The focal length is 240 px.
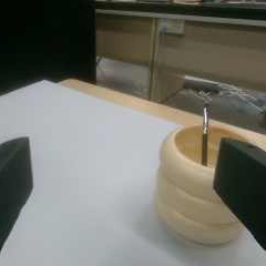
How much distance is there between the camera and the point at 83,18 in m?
1.311

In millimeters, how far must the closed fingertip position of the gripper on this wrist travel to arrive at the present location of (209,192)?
139

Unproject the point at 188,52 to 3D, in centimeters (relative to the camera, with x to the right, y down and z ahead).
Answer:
(34.4, -50.7, 157.5)

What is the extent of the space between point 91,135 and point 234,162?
0.362m

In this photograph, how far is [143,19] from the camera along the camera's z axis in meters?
1.606

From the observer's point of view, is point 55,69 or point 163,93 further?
point 163,93

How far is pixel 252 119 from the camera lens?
1898 millimetres

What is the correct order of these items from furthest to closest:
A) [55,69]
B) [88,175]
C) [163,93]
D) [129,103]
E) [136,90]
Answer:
[136,90], [163,93], [55,69], [129,103], [88,175]

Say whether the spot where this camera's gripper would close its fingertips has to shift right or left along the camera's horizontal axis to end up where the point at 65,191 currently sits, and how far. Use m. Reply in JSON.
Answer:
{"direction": "left", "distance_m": 0.085}

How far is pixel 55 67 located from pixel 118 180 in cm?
115.6

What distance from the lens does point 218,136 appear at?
29.6cm

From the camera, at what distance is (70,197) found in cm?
31.1

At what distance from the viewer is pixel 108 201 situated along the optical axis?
31.1cm

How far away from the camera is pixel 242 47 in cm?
142.4

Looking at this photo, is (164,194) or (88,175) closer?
(164,194)

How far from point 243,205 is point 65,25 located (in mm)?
1426

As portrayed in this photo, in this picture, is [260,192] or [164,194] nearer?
[260,192]

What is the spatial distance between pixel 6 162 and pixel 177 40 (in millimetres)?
1643

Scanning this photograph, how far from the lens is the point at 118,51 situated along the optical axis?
1.836 meters

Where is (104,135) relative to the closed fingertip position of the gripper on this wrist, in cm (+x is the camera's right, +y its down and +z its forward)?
(-4.6, -0.1, 32.7)

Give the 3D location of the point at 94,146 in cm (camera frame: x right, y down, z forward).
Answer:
(-6.7, 2.4, 41.0)

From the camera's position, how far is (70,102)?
21.54 inches

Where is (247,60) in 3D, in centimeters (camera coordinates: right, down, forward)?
(63.6, -40.9, 144.7)

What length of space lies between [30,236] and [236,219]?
0.219 meters

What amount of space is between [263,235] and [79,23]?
4.719ft

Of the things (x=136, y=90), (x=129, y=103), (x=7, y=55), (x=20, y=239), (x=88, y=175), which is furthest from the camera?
(x=136, y=90)

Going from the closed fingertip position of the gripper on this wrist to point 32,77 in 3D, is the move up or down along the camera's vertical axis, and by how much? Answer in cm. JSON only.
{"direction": "up", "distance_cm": 30.1}
